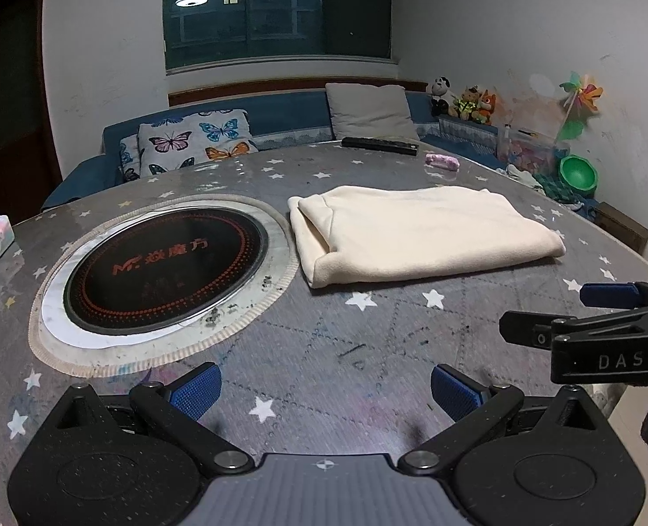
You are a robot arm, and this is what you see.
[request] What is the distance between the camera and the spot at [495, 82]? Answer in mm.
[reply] Somewhere near 1799 mm.
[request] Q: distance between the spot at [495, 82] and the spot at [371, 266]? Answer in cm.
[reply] My estimate is 231.3 cm.
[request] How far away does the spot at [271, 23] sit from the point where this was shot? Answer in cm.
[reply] Maybe 214.4 cm.
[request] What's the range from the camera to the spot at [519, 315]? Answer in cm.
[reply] Maybe 15.6 cm.
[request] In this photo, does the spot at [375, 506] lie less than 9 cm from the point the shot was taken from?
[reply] yes
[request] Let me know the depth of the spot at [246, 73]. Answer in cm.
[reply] About 209.7 cm.
